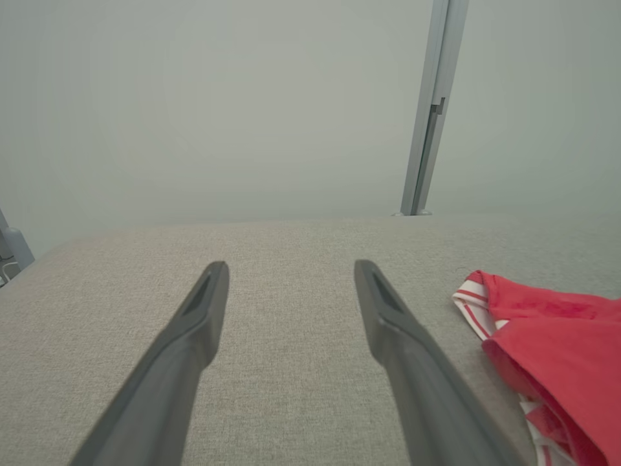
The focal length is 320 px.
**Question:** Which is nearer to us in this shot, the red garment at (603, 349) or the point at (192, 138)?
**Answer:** the red garment at (603, 349)

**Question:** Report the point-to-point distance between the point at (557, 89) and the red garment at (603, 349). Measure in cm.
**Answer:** 73.5 cm

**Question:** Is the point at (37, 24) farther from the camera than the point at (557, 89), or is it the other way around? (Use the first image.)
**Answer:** the point at (557, 89)

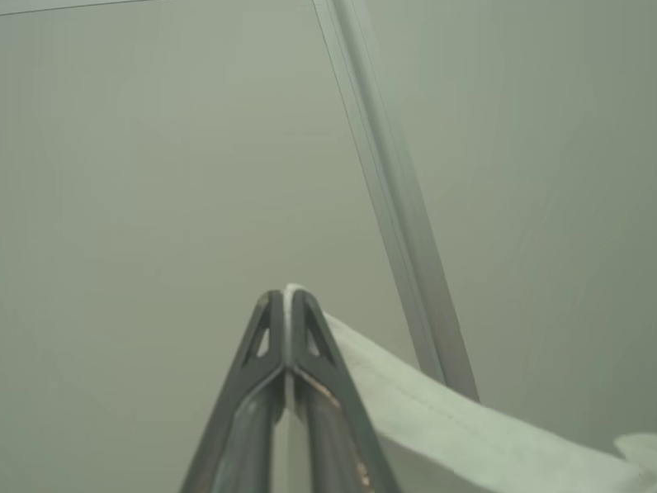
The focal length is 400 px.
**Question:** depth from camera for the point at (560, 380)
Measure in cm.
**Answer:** 45.6 cm

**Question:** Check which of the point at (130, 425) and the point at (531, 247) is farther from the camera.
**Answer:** the point at (531, 247)

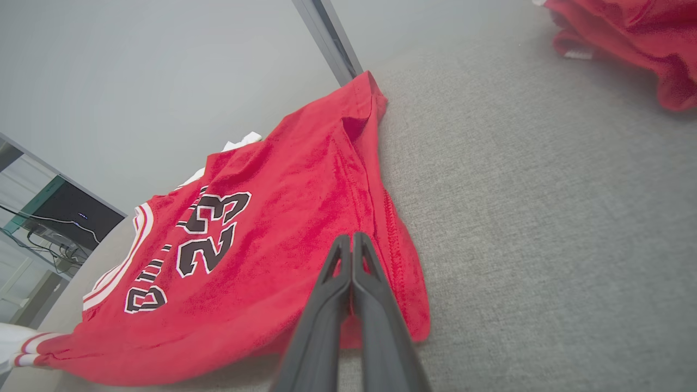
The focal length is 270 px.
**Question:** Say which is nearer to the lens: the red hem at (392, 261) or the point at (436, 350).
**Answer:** the point at (436, 350)

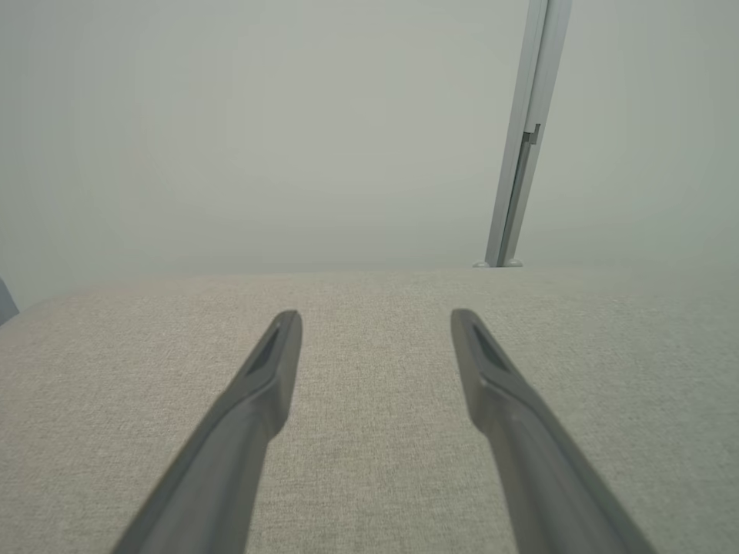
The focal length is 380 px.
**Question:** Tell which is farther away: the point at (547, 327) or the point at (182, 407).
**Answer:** the point at (547, 327)

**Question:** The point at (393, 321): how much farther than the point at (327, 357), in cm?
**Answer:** 4.6 cm

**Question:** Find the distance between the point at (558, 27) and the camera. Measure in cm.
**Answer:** 60.3 cm

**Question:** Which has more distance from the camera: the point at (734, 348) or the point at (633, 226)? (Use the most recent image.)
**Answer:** the point at (633, 226)

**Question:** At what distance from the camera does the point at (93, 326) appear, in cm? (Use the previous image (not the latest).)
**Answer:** 27.1 cm

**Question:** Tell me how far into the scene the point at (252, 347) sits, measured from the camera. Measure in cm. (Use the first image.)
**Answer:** 25.2 cm

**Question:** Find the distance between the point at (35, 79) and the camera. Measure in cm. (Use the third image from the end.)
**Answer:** 36.5 cm

